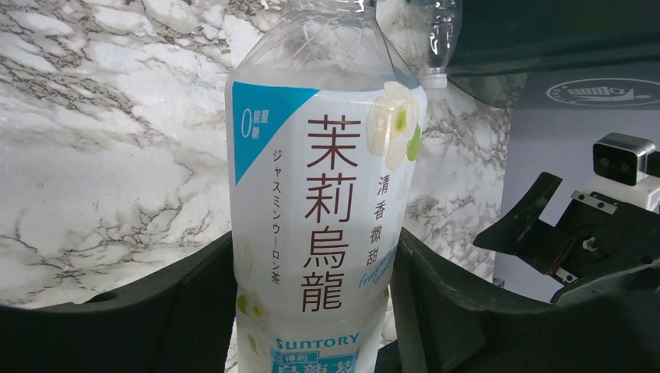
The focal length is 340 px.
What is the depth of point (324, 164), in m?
0.085
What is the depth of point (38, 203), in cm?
20.3
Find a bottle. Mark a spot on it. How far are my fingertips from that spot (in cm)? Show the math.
Where the fingertips would meet: pixel (316, 232), depth ≈ 14.9 cm
Bottle: pixel (326, 96), depth ≈ 7.8 cm
Forward = object depth − fingertip depth = 7.8 − 14.9 = -7.1 cm
Right of the fingertips ≈ 0.6 cm
Down from the fingertips ≈ -4.0 cm
Distance = √(forward² + right² + down²) = √((-7.1)² + 0.6² + (-4.0)²) = 8.2 cm
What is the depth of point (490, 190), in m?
0.711
